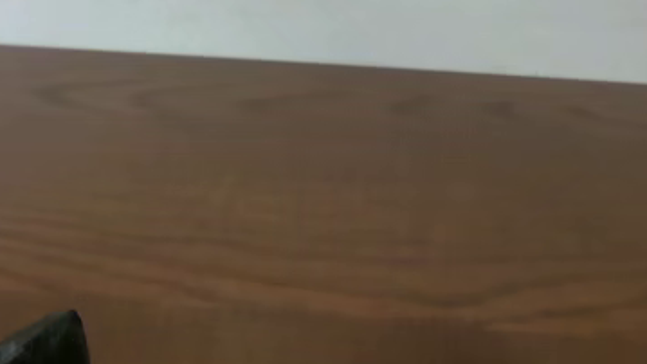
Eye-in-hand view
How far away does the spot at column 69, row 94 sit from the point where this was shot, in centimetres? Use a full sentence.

The z-distance from the camera to the spot at column 69, row 94 is 54.9cm.

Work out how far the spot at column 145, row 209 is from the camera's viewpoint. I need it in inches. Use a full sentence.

Looking through the camera, the spot at column 145, row 209 is about 16.0in away.

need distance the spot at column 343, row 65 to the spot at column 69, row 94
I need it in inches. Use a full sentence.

A string stretched from the spot at column 343, row 65 to the spot at column 69, row 94 would measure 10.3in.

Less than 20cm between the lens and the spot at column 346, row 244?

no

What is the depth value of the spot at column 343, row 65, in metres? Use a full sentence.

The spot at column 343, row 65 lies at roughly 0.605m from the camera.

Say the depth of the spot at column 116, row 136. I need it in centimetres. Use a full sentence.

From where the picture was taken, the spot at column 116, row 136 is about 48.6cm away.

